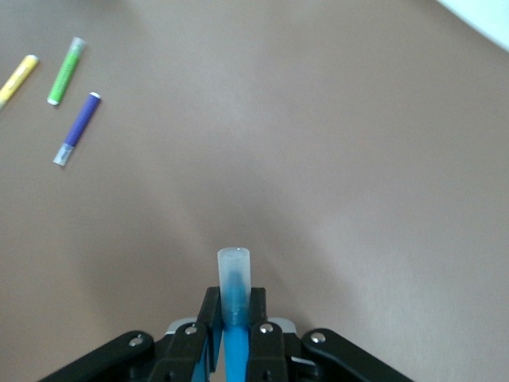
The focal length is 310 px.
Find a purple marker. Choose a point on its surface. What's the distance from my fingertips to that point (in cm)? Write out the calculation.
Where the fingertips would meet: at (236, 304), depth ≈ 16.4 cm
Purple marker: at (92, 101), depth ≈ 50.7 cm
Ahead = object depth − fingertip depth = 50.7 − 16.4 = 34.3 cm
Right of the fingertips ≈ -26.1 cm
Down from the fingertips ≈ -21.0 cm
Total distance = √(ahead² + right² + down²) = √(34.3² + (-26.1)² + (-21.0)²) = 47.9 cm
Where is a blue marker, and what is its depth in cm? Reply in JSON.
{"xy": [232, 259], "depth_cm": 14.1}
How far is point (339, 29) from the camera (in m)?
0.441
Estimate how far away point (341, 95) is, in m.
0.413
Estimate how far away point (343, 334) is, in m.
0.338
